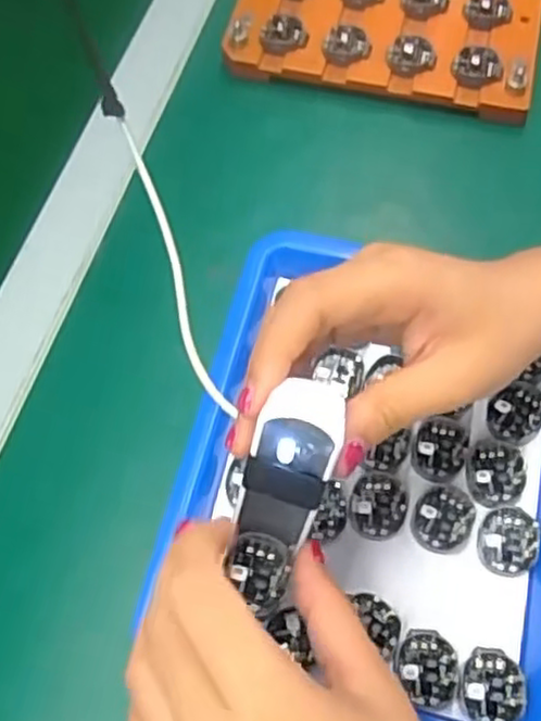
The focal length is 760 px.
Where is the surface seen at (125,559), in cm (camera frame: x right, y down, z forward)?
(-7.1, 9.6, 37.8)

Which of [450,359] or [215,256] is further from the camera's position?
[215,256]

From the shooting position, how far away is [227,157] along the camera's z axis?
0.44 meters

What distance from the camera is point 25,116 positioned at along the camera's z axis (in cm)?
133.8

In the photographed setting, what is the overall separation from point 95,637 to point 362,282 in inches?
8.61

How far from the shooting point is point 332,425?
241mm

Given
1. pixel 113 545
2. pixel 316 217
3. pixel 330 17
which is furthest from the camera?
pixel 330 17

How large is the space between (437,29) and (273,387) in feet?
1.04

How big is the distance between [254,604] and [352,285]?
11.7cm

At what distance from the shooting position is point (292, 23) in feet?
1.50

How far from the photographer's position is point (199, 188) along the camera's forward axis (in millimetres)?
434

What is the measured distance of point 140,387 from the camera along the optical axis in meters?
0.40

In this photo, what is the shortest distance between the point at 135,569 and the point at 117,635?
30 millimetres

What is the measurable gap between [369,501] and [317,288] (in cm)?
13.8

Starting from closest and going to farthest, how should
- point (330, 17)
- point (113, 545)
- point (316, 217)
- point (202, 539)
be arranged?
point (202, 539) → point (113, 545) → point (316, 217) → point (330, 17)

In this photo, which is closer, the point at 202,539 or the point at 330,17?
the point at 202,539

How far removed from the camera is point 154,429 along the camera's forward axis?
0.40 m

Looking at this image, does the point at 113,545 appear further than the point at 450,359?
Yes

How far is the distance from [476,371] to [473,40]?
0.907 ft

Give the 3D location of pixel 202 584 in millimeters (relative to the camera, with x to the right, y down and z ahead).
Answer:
(-20, 64, 224)

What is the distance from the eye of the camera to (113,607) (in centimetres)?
36.8

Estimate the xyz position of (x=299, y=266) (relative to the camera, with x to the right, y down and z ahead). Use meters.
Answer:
(0.015, -0.050, 0.396)

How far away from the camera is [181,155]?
0.44 meters
